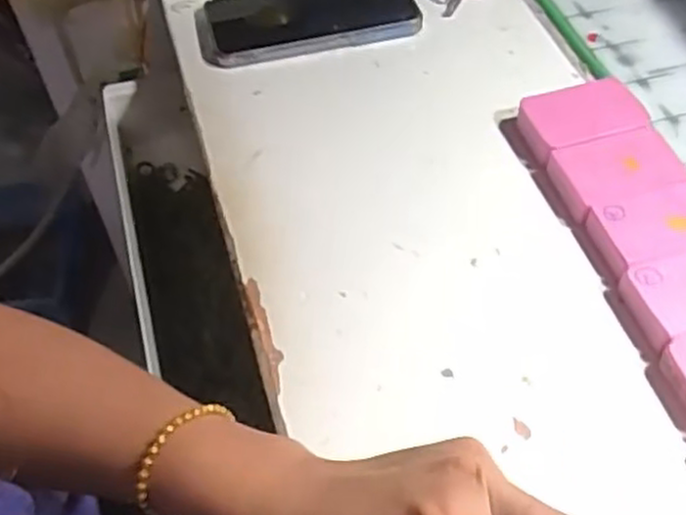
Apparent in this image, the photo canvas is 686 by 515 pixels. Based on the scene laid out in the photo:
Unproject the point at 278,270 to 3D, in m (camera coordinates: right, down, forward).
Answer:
(-0.034, 0.007, 0.401)

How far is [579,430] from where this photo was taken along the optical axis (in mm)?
342

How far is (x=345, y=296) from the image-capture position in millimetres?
389

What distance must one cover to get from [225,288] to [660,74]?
0.32 meters

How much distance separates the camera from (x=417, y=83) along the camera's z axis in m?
0.49

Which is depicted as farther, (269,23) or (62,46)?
(62,46)

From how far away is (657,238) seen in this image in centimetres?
37.8

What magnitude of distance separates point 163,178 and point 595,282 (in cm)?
34.4

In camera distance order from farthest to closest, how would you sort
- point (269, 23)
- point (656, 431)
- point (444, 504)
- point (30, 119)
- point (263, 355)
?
point (30, 119), point (269, 23), point (263, 355), point (656, 431), point (444, 504)

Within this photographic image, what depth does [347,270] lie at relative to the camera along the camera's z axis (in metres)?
0.40

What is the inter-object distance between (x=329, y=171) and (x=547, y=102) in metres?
0.14

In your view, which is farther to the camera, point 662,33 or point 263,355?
point 662,33

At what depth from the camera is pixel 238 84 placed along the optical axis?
0.49 meters

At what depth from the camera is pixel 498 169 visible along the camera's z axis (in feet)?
1.46

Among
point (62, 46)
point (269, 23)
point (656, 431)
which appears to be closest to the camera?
point (656, 431)

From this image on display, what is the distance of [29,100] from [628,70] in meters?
1.24

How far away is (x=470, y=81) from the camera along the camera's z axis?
19.24 inches

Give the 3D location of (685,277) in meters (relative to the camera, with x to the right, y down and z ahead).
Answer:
(0.172, 0.010, 0.362)

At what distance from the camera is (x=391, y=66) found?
1.660 feet

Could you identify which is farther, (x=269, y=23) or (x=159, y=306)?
(x=269, y=23)

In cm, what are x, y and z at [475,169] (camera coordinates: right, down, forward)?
(8.0, -5.3, 44.5)

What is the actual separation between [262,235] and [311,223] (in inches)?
1.12

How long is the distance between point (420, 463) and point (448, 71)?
31.7 centimetres
